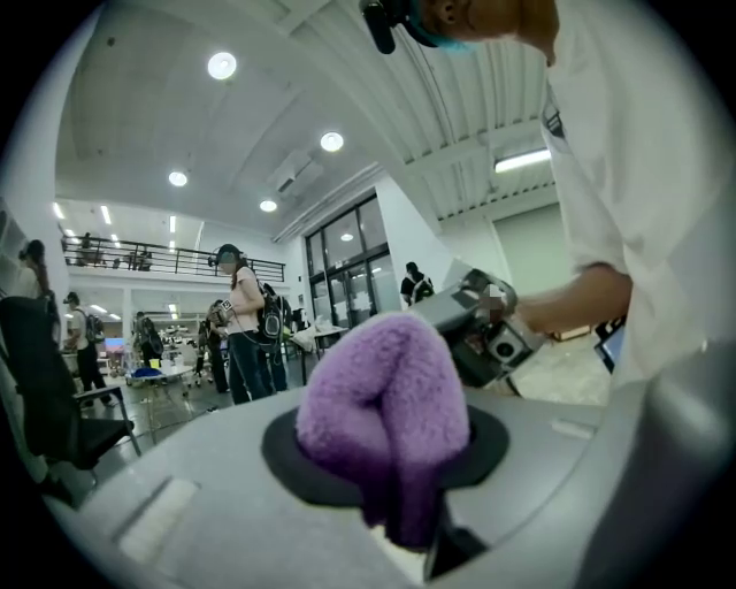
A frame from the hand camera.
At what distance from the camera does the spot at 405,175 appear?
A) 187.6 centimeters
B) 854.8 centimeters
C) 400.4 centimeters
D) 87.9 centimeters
A
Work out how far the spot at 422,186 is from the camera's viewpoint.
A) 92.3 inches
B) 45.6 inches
A
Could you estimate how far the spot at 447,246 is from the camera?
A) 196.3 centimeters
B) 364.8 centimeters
B
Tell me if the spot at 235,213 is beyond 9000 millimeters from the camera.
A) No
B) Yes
A
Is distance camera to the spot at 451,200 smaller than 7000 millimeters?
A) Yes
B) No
A
